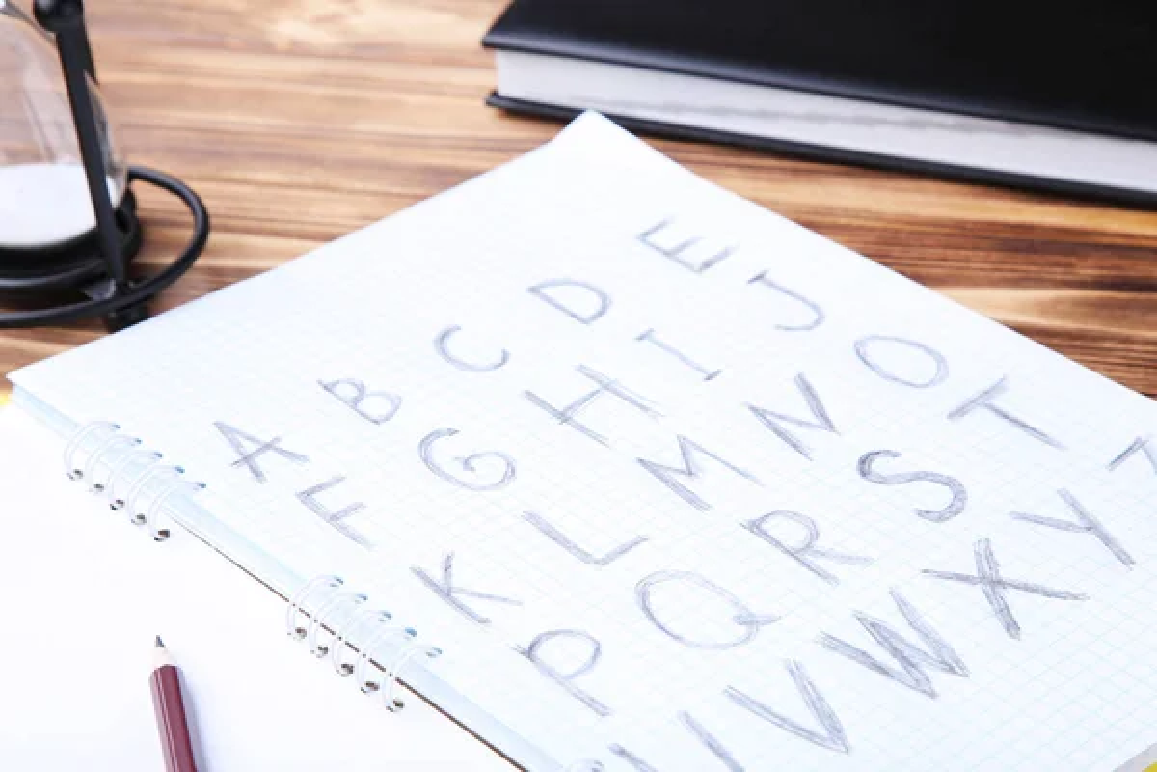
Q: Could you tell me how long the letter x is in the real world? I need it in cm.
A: 3.7
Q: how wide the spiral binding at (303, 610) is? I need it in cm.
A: 1.5
